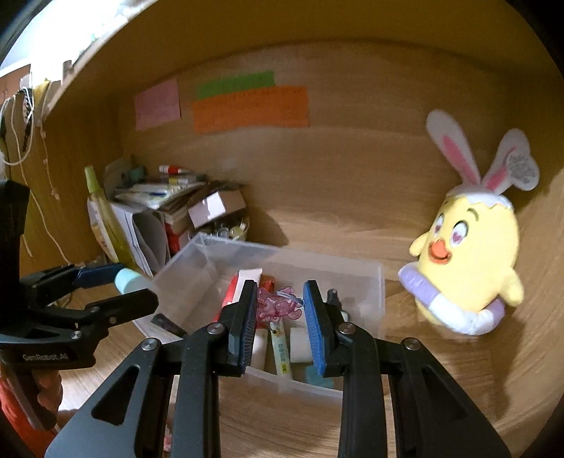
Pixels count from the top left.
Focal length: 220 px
Is it point (283, 69) or point (155, 348) that's farther from the camera?
point (283, 69)

What's the distance from my viewpoint to point (190, 302) (meters)? Digits only.
0.287

Calculate the distance from point (378, 237) to point (240, 125). (Unit: meters) Digits only.
0.288

how far away is point (240, 125) from the camera in this shot
(Unit: meters) Digits only.
0.316

i need the depth for point (188, 162)
(Unit: meters) Digits only.
0.386

Give the depth of point (378, 237) relative to the camera. (Unit: meters) Digits only.
0.335

How far back from the lens is point (346, 174) (meters)? Digits only.
0.303

